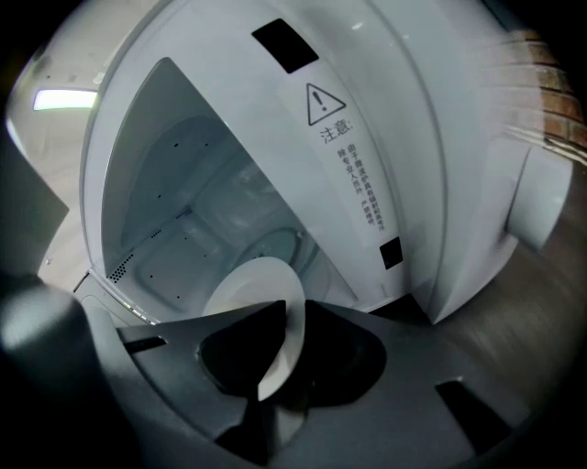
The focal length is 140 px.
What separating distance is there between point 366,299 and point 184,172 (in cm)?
28.8

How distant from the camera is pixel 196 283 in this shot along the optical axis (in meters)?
0.245

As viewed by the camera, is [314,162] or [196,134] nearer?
[314,162]

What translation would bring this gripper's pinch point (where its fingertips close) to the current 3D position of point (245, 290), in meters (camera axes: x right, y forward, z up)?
(-0.051, 0.043, -0.014)

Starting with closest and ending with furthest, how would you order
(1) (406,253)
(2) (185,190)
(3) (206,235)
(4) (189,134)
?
(1) (406,253)
(4) (189,134)
(2) (185,190)
(3) (206,235)

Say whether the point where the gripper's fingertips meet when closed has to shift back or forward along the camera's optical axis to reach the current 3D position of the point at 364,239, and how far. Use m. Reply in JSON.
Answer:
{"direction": "back", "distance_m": 0.048}

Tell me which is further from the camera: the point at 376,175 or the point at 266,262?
the point at 266,262

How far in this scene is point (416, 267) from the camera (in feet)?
0.217

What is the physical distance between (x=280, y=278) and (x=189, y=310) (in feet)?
0.720

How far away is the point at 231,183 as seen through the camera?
0.299 m

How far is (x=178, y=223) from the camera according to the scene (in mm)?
269

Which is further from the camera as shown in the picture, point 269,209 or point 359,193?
point 269,209

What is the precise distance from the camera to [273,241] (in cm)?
25.1

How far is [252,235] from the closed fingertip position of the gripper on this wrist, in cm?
25.8

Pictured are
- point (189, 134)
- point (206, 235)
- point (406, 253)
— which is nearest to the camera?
point (406, 253)

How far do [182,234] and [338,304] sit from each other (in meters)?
0.348

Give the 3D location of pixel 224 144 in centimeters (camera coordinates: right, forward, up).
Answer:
(-11.4, 18.5, 14.4)

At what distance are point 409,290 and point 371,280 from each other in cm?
5.2

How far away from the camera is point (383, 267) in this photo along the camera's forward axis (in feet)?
0.230

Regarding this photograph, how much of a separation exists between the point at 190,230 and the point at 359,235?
37.3cm

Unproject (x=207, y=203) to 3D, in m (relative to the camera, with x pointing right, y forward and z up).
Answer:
(-0.226, 0.318, 0.077)

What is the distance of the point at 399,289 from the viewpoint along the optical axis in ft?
0.281

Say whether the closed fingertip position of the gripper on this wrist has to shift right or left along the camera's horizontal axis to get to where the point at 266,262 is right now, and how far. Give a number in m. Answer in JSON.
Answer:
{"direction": "left", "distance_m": 0.024}

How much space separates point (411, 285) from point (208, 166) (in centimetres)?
32.6

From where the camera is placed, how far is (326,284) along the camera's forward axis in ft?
0.404

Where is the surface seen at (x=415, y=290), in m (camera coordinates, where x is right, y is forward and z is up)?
(0.094, 0.084, -0.045)

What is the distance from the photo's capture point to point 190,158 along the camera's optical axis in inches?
6.26
